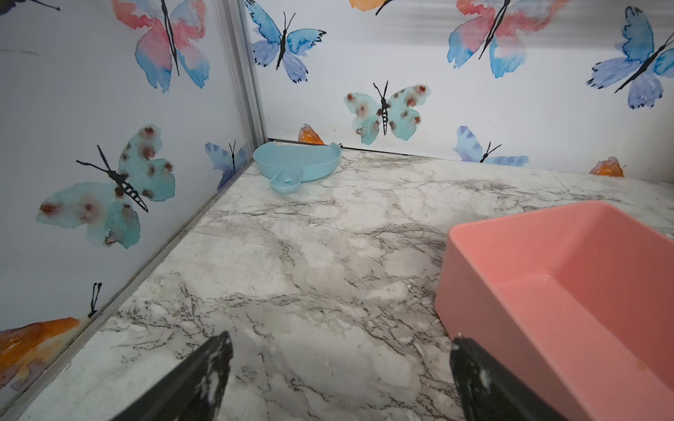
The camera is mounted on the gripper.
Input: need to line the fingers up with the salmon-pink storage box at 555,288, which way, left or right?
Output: I'm going with right.
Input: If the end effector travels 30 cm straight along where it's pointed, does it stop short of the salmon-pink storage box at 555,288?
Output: no
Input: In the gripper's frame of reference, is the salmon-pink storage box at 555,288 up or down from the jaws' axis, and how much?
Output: Go 8.1 cm down.
